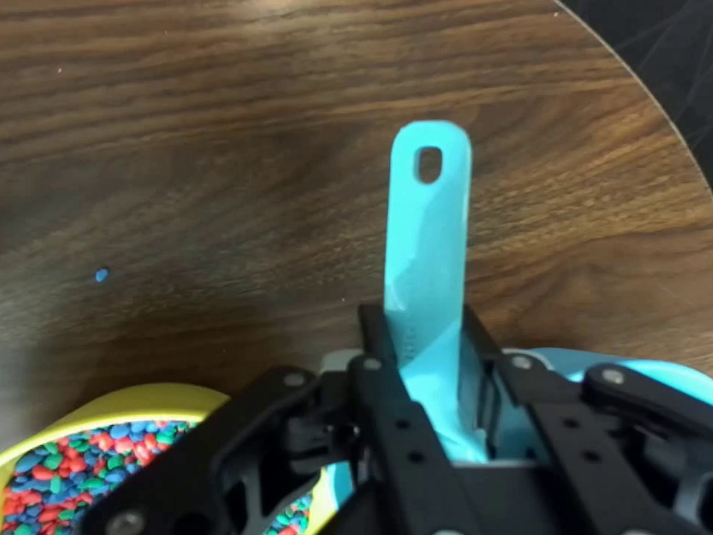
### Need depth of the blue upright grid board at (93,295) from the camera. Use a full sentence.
There isn't a blue upright grid board in this view.

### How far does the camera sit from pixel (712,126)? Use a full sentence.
Pixel (712,126) sits 1.573 m from the camera.

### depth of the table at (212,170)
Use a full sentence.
The table at (212,170) has a depth from the camera of 0.226 m.

